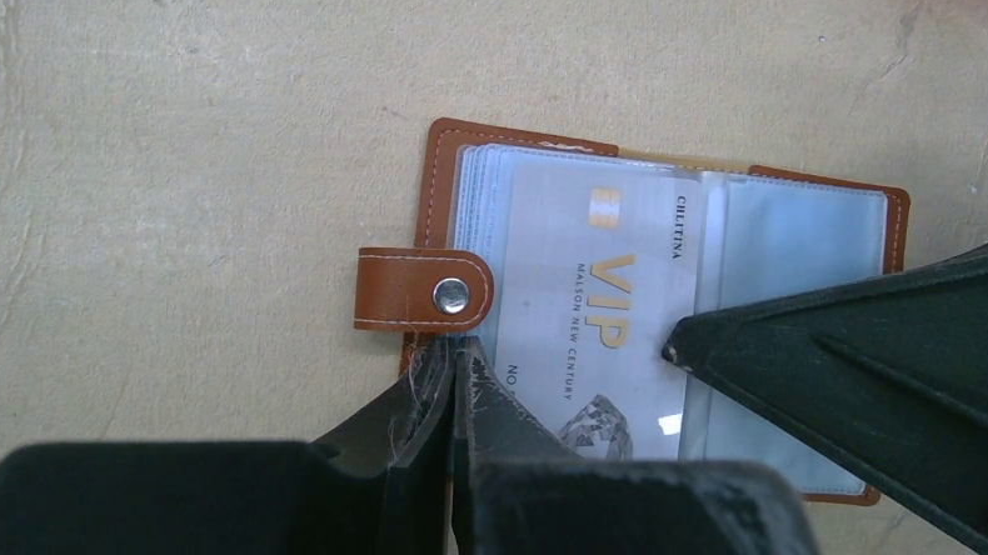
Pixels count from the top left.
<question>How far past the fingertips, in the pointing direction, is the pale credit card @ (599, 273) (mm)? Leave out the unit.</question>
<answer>20</answer>
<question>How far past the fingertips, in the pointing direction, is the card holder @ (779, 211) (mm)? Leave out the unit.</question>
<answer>41</answer>
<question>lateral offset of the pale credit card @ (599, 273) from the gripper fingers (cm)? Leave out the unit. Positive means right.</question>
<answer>+4.1</answer>
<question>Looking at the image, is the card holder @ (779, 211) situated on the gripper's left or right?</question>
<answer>right</answer>
